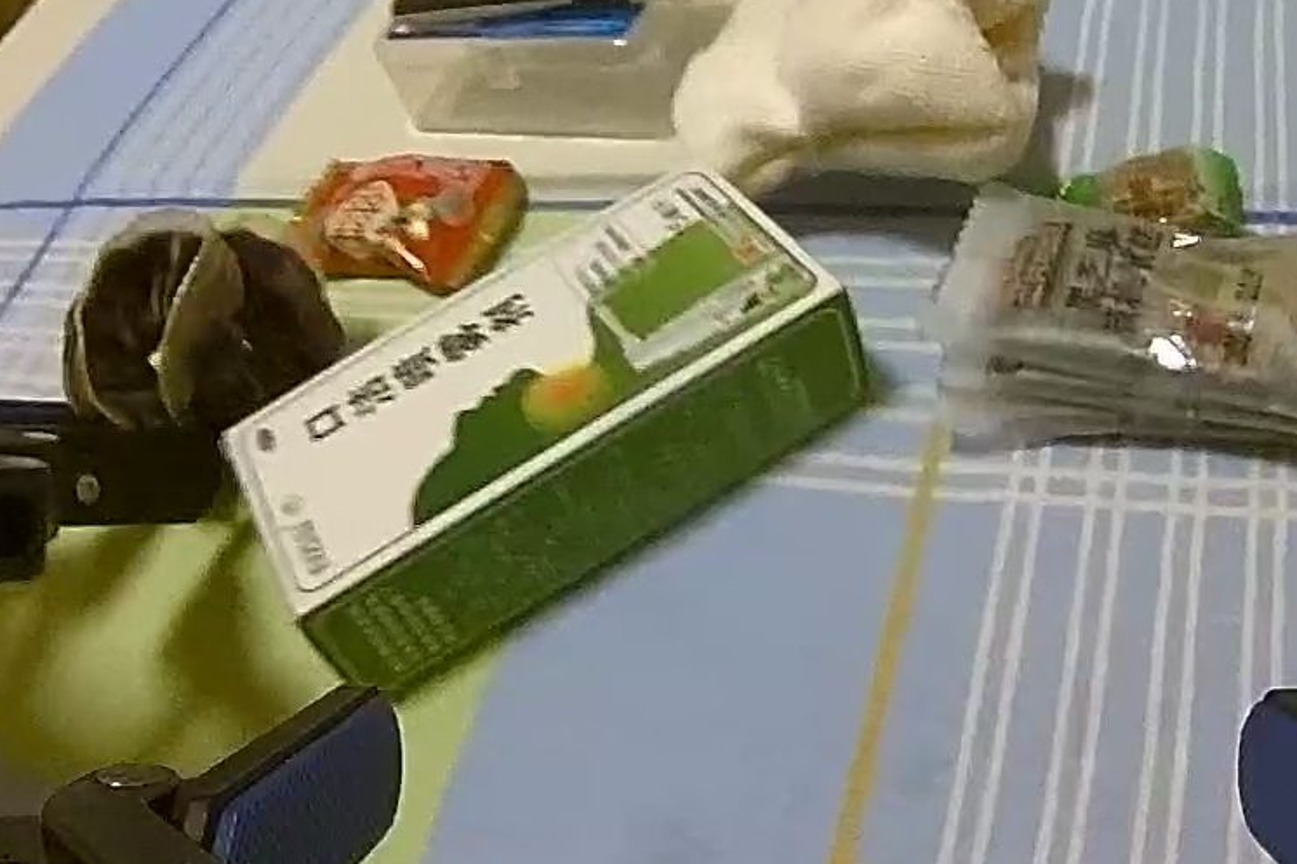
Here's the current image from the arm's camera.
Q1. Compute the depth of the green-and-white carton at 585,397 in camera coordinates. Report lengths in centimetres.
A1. 22.5 centimetres.

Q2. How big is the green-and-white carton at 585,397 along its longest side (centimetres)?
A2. 11.0 centimetres.

